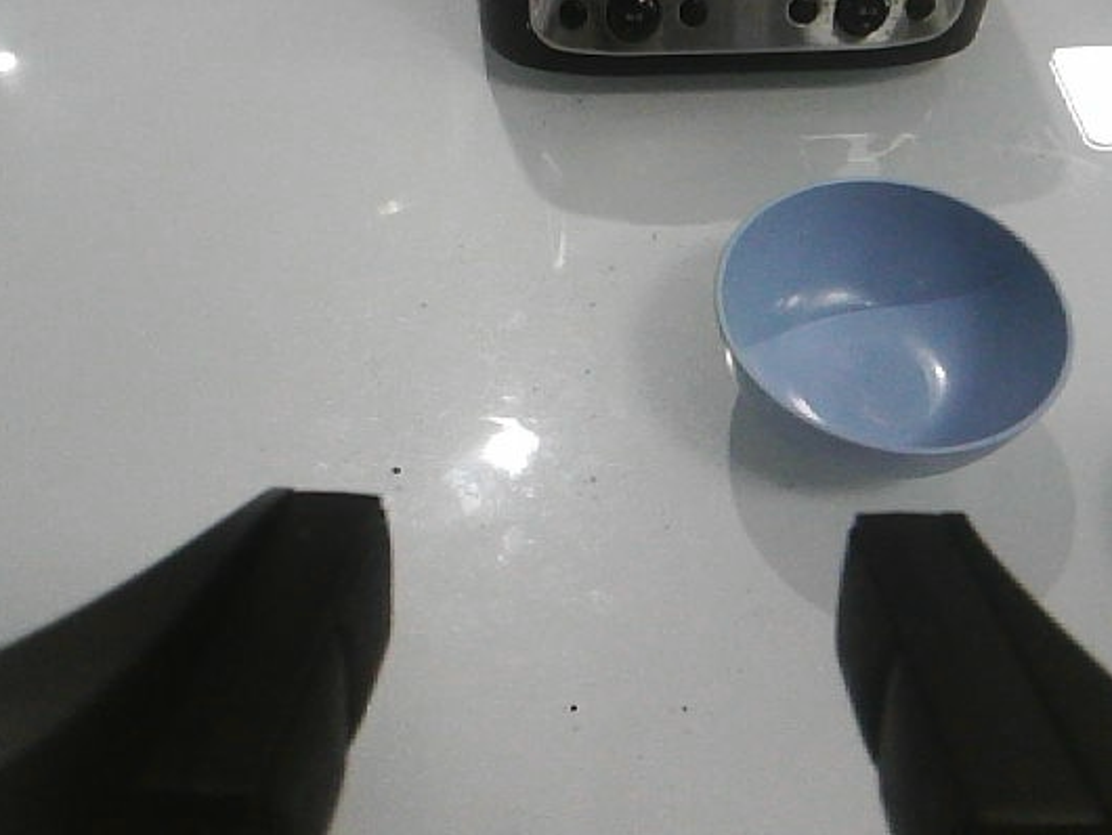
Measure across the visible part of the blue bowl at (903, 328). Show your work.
Real span ≈ 13.4 cm
Opposite edges: (724, 252), (1060, 383)
Apparent span = sqrt((1060 - 724)^2 + (383 - 252)^2) = 361 px
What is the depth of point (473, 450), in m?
0.413
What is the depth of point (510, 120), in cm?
53.4
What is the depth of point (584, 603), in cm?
37.6
